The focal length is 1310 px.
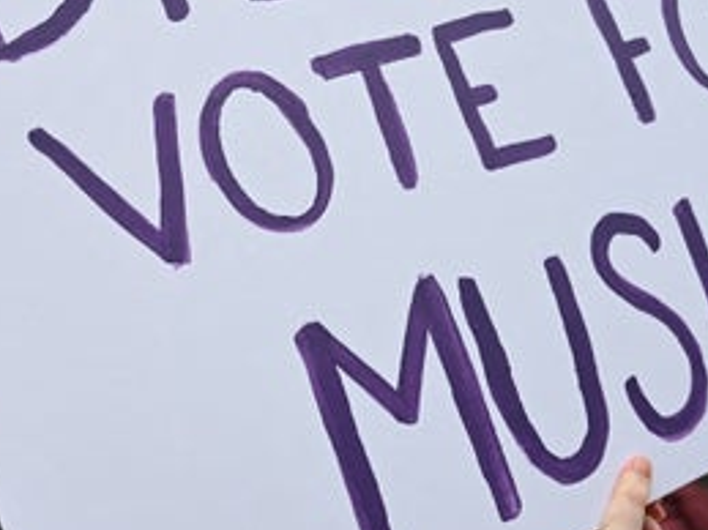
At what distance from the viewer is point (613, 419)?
1.57 metres

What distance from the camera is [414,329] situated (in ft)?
4.86

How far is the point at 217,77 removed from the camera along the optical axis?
144 cm

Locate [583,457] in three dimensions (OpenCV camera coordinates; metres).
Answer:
(0.26, 0.22, 1.53)

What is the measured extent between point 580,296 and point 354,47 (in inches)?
15.8

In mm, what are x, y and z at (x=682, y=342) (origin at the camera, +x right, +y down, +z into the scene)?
(397, 92, 1647)

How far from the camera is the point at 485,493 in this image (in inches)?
57.6

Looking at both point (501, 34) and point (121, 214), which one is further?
point (501, 34)

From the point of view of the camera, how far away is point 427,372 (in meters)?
1.47

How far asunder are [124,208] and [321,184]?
239mm

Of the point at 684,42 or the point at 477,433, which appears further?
the point at 684,42

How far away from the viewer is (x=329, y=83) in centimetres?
150

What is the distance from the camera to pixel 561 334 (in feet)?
5.14

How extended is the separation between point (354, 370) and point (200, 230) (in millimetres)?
225

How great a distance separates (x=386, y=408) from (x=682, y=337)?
1.40ft

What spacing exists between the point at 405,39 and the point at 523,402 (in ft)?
1.48

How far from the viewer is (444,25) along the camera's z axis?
161cm

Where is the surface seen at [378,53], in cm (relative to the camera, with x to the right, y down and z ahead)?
(3, -25, 155)

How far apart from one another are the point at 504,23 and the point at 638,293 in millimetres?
375

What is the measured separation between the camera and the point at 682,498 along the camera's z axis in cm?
331

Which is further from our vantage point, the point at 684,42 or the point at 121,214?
the point at 684,42
